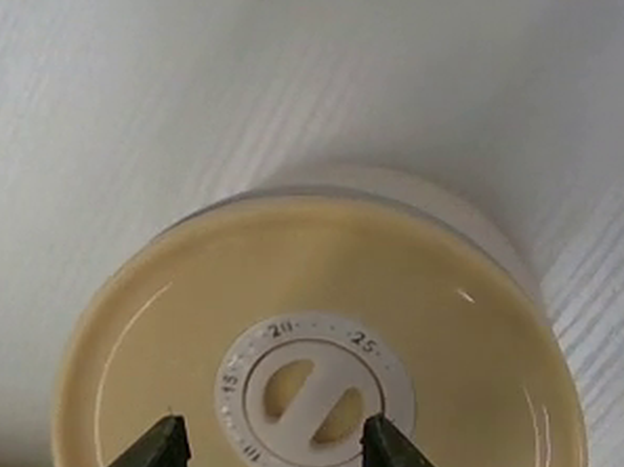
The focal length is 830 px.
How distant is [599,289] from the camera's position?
0.732ft

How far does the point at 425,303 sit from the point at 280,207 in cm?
3.3

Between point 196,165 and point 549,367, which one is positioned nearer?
point 549,367

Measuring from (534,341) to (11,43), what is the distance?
17.4 cm

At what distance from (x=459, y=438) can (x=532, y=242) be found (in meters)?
0.080

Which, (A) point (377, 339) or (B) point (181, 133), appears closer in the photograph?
(A) point (377, 339)

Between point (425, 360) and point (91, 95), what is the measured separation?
0.441 ft

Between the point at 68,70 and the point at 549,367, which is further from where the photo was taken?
the point at 68,70

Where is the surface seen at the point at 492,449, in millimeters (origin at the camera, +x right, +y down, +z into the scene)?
(35, 42, 158)

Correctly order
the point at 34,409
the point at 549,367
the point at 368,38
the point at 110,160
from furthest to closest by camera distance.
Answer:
the point at 34,409
the point at 110,160
the point at 368,38
the point at 549,367

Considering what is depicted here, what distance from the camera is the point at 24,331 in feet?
0.857

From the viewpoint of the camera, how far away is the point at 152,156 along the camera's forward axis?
0.241m

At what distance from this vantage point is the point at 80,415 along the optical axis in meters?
0.183

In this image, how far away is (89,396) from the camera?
183mm

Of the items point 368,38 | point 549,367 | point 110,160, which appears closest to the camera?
point 549,367

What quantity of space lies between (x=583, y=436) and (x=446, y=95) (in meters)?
0.102

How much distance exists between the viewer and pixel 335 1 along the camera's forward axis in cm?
22.2

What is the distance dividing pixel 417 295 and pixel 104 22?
13.2 centimetres

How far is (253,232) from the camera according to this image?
162 millimetres

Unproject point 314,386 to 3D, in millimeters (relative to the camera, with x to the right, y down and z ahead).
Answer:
(0, 32, 169)

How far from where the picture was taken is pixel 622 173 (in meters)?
0.216

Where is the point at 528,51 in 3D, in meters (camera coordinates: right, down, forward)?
(0.055, -0.046, 0.215)

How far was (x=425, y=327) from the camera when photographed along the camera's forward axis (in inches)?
6.18
